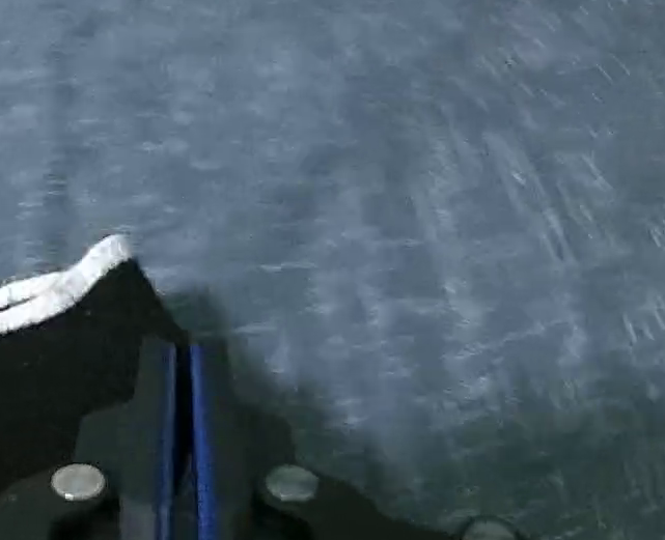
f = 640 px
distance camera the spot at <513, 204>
~19.0cm

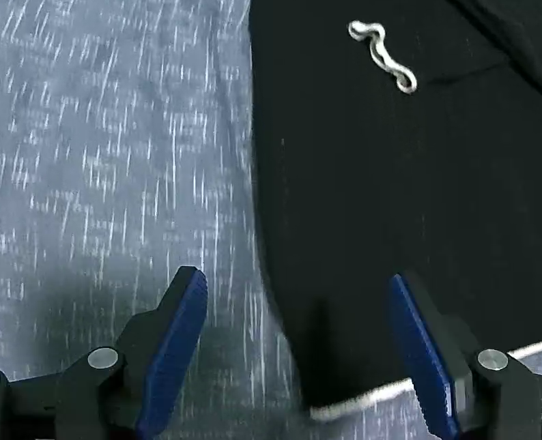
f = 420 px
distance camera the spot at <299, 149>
~21.1cm

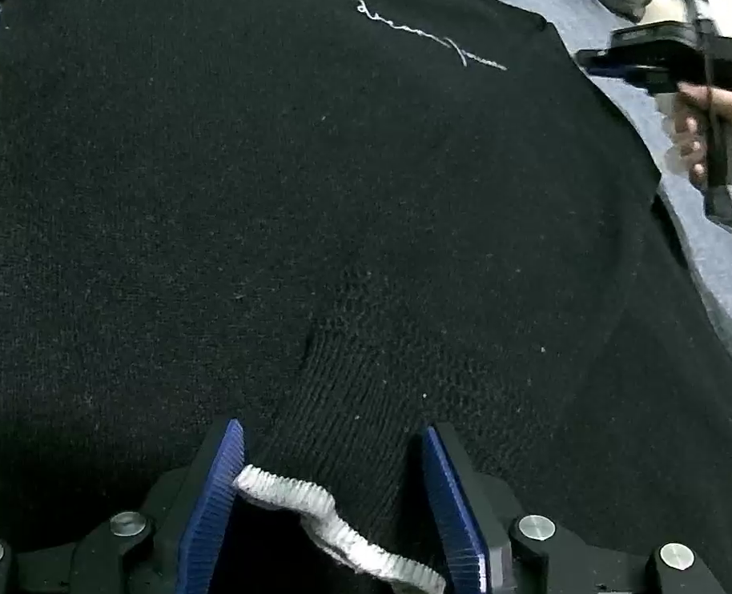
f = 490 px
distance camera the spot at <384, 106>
~21.2cm

